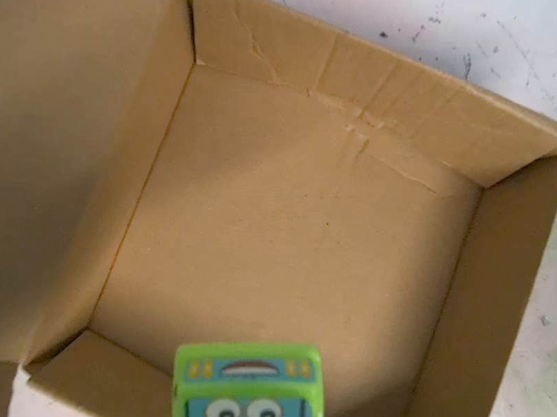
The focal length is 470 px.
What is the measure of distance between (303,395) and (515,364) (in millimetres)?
182

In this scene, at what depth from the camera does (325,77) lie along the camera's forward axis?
21.0 cm

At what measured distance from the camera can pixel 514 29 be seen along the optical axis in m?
0.242

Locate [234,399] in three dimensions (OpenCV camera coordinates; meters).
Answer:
(-0.009, 0.033, 0.088)

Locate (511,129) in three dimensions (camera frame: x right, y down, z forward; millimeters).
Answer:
(90, -28, 187)

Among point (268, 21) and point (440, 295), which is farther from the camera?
point (440, 295)

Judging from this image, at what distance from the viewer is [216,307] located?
0.219 meters

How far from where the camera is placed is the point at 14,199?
14.5 cm

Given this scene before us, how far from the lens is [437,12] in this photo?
0.784 feet

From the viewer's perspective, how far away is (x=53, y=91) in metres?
0.146

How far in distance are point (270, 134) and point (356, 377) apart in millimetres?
114

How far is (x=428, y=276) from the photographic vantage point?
22.9cm

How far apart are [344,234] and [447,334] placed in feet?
0.200

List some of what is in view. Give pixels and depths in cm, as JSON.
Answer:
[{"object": "small green toy car", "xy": [247, 414], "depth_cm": 8.6}]

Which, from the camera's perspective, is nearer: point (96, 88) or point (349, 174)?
point (96, 88)

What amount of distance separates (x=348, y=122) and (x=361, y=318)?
8.8 centimetres

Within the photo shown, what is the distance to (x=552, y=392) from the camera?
23.4 cm

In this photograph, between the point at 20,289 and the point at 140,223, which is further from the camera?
the point at 140,223
